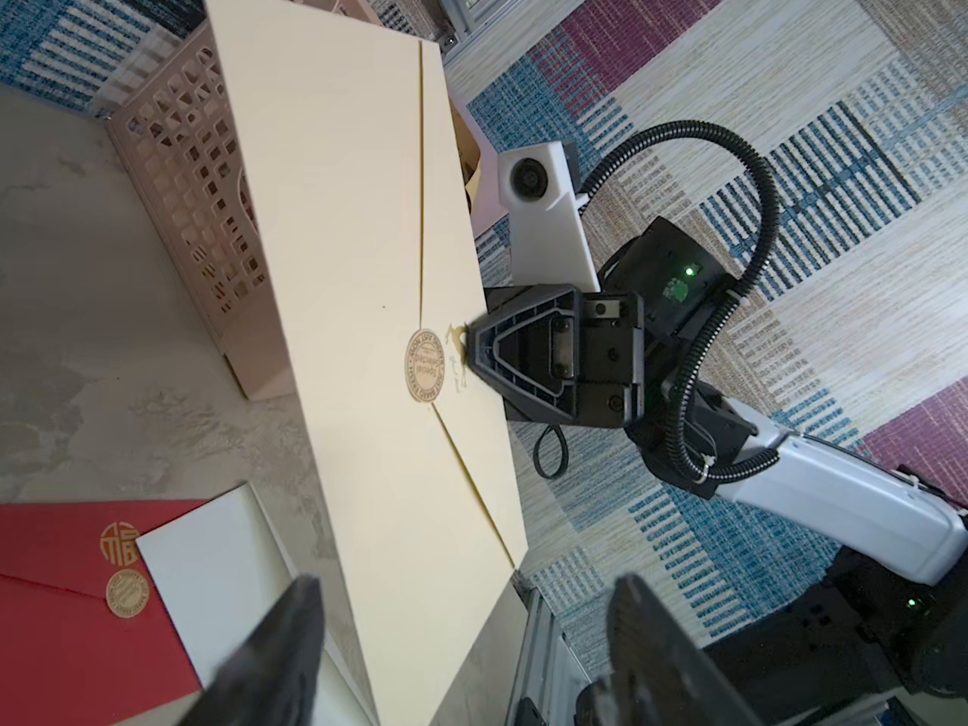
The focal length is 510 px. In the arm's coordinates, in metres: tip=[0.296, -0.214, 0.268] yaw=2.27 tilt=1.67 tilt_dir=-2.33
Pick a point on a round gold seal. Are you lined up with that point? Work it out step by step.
Round gold seal: at (428, 365)
Going straight down, the gripper lands: below the image
Gap right in the image ≈ -0.011 m
Gap up in the image ≈ 0.102 m
Image right, in the arm's axes = (cos(yaw), sin(yaw)) = (cos(2.27), sin(2.27)) = (-0.644, 0.765)
Image up, in the arm's axes = (-sin(yaw), cos(yaw)) = (-0.765, -0.644)
Move = gap right · image right + gap up · image up = -0.011 · (-0.644, 0.765) + 0.102 · (-0.765, -0.644) = (-0.071, -0.074) m
Goal = tip + move = (0.296, -0.214) + (-0.071, -0.074) = (0.225, -0.288) m
Distance to move = √((-0.071)² + (-0.074)²) = 0.103 m
Lined up (within 0.02 m)? 0.103 ≥ 0.02, so no
